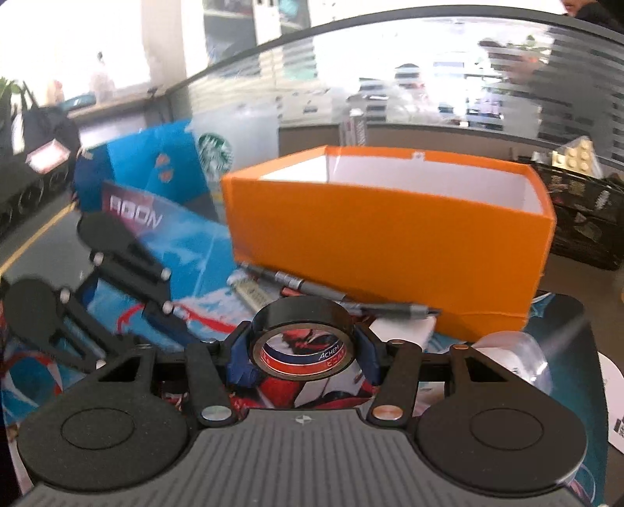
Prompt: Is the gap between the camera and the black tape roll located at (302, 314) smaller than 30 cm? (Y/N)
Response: Y

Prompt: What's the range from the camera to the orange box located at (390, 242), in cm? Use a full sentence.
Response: The orange box located at (390, 242) lies at roughly 18.8 cm from the camera.

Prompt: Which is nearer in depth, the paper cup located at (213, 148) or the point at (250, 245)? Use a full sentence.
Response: Of the paper cup located at (213, 148) and the point at (250, 245), nearest the camera position is the point at (250, 245).

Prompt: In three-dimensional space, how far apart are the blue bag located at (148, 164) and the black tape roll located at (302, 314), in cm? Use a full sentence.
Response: In the real scene, the blue bag located at (148, 164) and the black tape roll located at (302, 314) are separated by 55.7 cm, point to point.

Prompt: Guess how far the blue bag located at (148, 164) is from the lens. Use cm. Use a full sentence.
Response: From the viewpoint of this photo, the blue bag located at (148, 164) is 52.4 cm away.

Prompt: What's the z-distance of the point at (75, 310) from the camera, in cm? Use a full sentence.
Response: Relative to the camera, the point at (75, 310) sits at a depth of 14.0 cm.

